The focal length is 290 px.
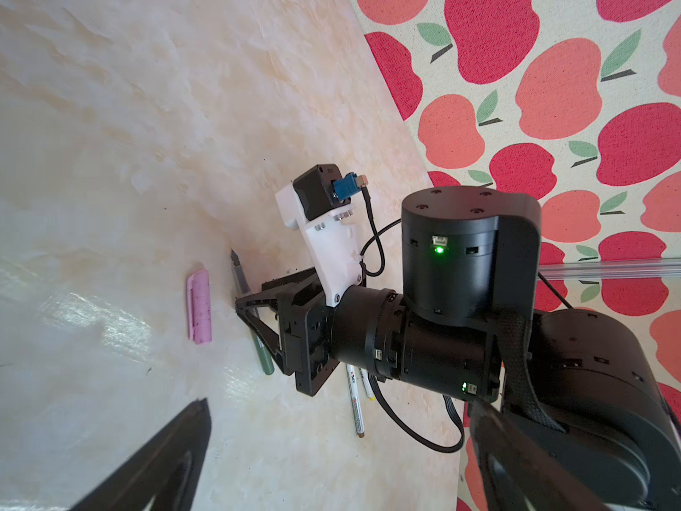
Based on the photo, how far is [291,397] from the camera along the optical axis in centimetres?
32.1

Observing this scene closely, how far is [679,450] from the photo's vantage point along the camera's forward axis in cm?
12.4

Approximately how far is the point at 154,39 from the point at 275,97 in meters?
0.127

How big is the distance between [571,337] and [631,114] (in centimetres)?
63.3

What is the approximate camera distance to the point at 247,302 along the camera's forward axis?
0.251 metres

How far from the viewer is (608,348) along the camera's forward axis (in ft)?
0.506

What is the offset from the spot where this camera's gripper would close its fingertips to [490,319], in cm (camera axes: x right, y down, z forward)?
(8.0, -1.8, 5.7)

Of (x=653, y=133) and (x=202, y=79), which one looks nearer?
(x=202, y=79)

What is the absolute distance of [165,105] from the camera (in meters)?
0.238

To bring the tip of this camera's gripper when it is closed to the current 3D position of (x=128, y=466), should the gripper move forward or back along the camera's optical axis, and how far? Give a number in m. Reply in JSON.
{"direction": "back", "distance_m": 0.028}

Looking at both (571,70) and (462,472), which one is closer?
(571,70)

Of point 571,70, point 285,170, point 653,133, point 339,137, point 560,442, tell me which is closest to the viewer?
point 560,442

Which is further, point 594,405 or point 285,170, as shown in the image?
point 285,170

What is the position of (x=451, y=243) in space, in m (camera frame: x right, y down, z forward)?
(0.054, -0.006, 0.140)

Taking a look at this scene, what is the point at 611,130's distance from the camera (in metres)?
0.569

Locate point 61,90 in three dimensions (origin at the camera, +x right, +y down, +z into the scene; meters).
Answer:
(-0.185, -0.103, 0.187)

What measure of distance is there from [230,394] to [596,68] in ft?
2.412

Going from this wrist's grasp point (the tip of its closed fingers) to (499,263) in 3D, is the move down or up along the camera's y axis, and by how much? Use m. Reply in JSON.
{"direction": "up", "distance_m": 0.045}

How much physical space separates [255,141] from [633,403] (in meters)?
0.337

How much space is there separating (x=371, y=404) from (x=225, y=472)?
0.792ft

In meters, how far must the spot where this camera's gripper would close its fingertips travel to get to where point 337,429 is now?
0.326

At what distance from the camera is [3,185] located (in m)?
0.164

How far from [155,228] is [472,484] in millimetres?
911

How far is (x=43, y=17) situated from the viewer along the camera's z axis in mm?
182

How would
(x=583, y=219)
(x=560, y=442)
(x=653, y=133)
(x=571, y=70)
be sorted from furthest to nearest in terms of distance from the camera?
(x=583, y=219)
(x=653, y=133)
(x=571, y=70)
(x=560, y=442)

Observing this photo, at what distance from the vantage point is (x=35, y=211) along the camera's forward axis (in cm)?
17.4

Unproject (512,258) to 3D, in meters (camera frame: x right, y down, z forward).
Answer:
(0.082, 0.001, 0.137)
